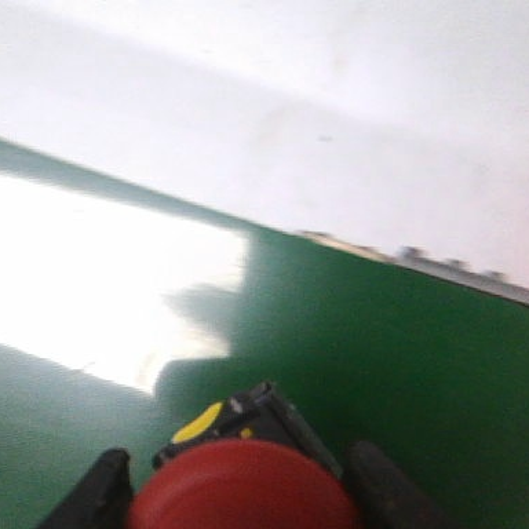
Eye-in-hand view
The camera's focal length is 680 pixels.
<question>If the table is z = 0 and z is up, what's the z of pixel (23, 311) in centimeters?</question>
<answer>Its height is 7.0 centimetres.</answer>
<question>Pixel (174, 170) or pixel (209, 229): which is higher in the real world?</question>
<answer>It's pixel (209, 229).</answer>
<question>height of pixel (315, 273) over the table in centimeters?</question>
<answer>It's 7.1 centimetres up.</answer>
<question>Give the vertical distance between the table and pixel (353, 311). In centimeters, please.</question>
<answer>It's 7.0 centimetres up.</answer>
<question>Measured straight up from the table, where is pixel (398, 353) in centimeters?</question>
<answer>It's 7.0 centimetres up.</answer>
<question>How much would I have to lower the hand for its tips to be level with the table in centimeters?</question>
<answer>The tips are 16.1 centimetres up.</answer>
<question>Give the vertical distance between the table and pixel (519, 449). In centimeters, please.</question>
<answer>It's 6.9 centimetres up.</answer>
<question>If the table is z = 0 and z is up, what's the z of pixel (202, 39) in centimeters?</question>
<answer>It's 0.0 centimetres up.</answer>
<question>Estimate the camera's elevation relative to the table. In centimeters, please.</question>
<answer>The camera is at 28.0 centimetres.</answer>
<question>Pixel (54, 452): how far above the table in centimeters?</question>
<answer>It's 6.8 centimetres up.</answer>
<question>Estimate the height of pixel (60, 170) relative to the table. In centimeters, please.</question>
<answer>It's 7.2 centimetres up.</answer>
